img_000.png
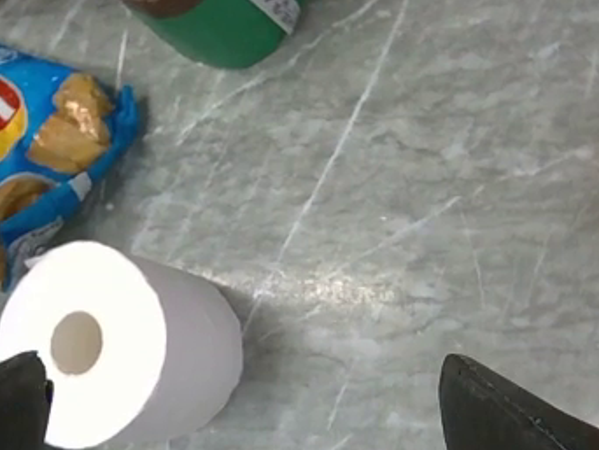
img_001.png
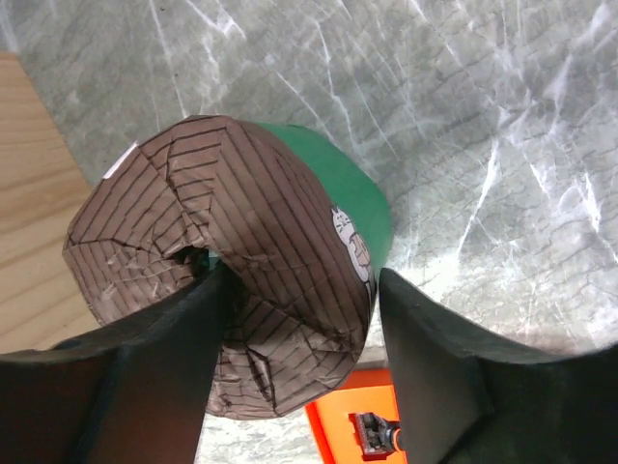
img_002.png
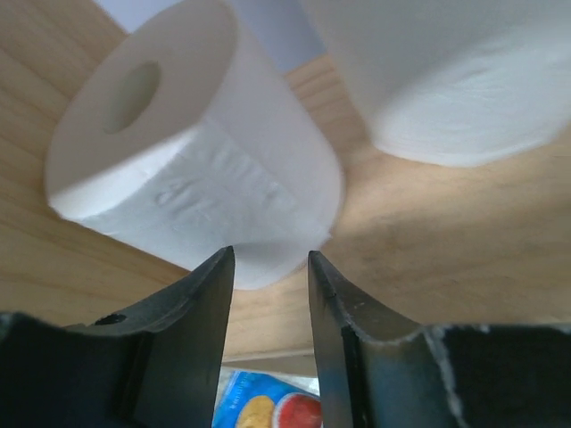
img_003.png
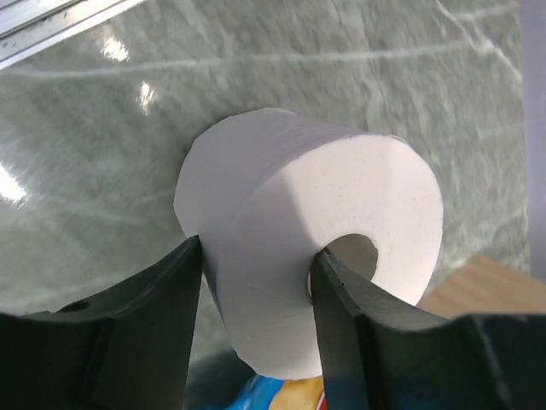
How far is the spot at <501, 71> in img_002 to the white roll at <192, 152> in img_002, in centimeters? 11.1
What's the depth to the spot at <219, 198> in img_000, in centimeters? 47.2
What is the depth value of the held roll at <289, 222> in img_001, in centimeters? 11.7
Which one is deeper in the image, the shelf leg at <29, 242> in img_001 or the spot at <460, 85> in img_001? shelf leg at <29, 242> in img_001
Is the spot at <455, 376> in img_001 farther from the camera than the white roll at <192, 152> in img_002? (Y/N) N
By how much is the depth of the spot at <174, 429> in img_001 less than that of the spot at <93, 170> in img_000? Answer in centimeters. 37.7
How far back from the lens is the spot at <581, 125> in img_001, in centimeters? 18.0
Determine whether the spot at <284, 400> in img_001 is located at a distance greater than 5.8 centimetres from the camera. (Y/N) Y
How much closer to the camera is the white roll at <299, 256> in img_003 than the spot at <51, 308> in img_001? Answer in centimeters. 9.9
